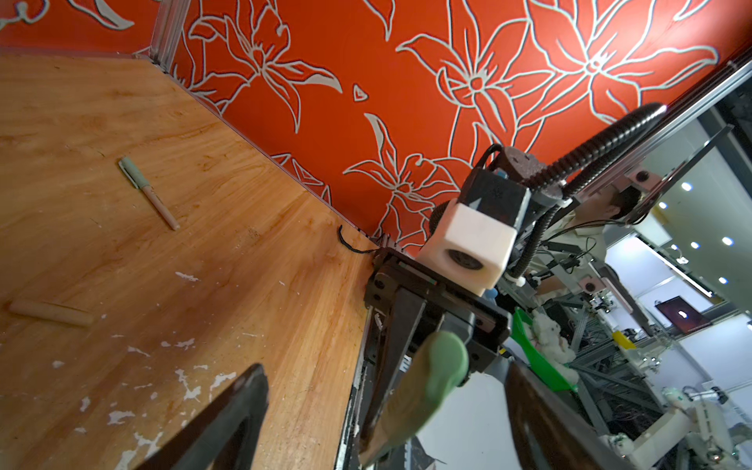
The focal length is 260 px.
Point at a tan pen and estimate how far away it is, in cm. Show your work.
Pixel: (126, 165)
Edge pixels: (121, 159), (178, 228)
Apparent size = √((178 - 121)² + (228 - 159)²) = 89 px
True size ≈ 13.4 cm
Depth = focal length · true size / apparent size = 260 · 13.4 / 89 = 39.1 cm
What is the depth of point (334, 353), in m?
0.448
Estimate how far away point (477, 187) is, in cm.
14.2
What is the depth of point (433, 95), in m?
0.640
